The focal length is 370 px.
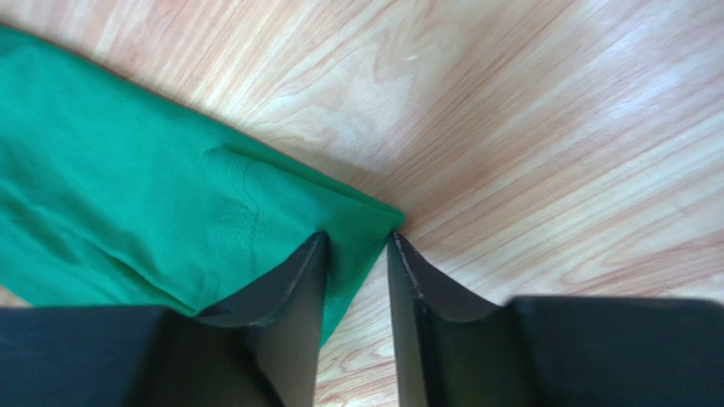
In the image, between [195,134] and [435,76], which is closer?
[435,76]

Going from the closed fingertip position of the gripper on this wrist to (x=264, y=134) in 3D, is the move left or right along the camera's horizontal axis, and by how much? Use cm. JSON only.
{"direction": "left", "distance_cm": 4.0}

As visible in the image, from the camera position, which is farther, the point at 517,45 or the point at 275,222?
the point at 275,222

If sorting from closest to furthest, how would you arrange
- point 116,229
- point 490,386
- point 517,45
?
point 490,386 → point 517,45 → point 116,229

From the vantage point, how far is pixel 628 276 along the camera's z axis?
0.405 ft

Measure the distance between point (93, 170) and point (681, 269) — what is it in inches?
10.49

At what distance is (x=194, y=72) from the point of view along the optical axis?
161 mm

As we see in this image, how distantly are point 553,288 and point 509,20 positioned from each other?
9.4 centimetres

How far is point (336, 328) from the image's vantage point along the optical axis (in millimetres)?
186

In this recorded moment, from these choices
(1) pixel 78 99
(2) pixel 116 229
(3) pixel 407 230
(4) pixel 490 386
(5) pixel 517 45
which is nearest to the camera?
(4) pixel 490 386

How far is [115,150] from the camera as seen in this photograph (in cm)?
18.9

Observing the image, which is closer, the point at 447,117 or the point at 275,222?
the point at 447,117

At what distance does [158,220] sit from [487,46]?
0.180 m

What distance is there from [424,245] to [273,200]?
6.8 centimetres

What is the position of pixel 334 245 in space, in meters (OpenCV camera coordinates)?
(-0.010, 0.018, 0.157)

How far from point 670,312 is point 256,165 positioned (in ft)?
0.486

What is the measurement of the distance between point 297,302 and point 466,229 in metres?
0.080

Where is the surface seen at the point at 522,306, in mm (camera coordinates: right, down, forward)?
(15, 10, 34)

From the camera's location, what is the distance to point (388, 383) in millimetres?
187

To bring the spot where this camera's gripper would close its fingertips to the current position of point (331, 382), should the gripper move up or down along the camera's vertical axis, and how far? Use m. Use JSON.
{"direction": "down", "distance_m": 0.084}

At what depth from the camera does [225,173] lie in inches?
6.60

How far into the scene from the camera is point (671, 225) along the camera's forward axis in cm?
11.3

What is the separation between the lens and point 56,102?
190 millimetres

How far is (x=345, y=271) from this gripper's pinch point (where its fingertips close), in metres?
0.017

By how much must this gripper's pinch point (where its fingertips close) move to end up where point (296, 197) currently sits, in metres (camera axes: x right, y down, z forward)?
(-0.026, -0.019, 0.007)

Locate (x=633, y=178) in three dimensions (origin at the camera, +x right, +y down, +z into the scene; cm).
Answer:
(8.6, -0.7, 11.2)

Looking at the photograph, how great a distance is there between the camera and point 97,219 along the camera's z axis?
210 mm
